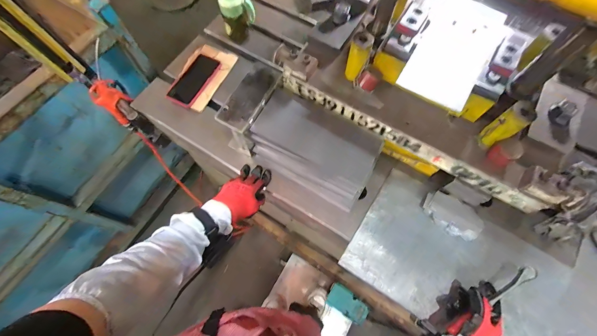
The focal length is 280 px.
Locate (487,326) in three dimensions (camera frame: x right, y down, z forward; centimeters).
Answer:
(33.0, 27.7, 48.3)

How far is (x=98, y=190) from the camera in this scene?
3.714 ft

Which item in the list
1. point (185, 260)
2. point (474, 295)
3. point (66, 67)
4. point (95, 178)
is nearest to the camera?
point (185, 260)

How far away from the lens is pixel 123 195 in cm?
139.7

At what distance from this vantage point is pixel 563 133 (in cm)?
52.1

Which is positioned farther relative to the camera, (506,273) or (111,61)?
(111,61)

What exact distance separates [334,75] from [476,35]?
27.8cm

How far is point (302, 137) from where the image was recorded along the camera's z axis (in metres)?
0.59

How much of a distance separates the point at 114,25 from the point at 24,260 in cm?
89.8

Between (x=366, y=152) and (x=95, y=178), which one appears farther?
(x=95, y=178)

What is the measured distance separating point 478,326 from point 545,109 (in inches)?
16.91

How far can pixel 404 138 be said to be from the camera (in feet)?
1.86

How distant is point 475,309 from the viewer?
49.3 centimetres

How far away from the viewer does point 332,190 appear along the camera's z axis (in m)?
0.61

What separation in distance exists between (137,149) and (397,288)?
1.14m

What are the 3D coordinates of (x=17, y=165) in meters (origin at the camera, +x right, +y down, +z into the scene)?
(-0.887, -0.008, 0.874)

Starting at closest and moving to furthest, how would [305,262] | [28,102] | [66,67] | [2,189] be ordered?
[66,67]
[28,102]
[2,189]
[305,262]

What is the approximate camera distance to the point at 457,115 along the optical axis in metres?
0.57

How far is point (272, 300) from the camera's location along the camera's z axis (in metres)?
1.34

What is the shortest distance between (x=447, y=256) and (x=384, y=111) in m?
0.34

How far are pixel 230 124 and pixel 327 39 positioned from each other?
28.2 centimetres

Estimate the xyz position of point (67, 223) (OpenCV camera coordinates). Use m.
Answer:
(-0.879, 0.211, 1.056)

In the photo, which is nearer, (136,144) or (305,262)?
(136,144)
